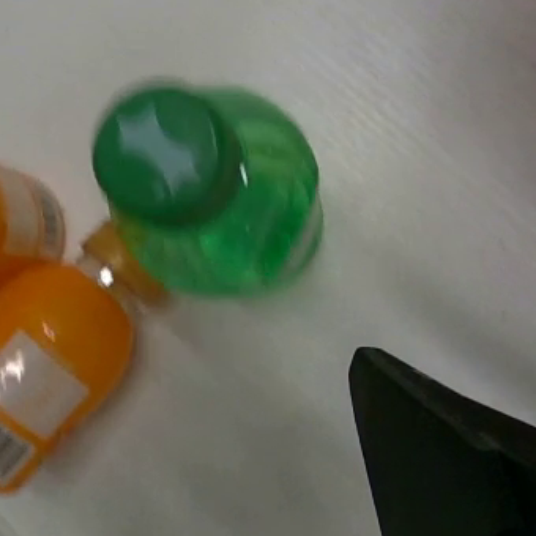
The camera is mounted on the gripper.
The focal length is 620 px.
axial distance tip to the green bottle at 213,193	4 cm.
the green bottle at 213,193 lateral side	Right.
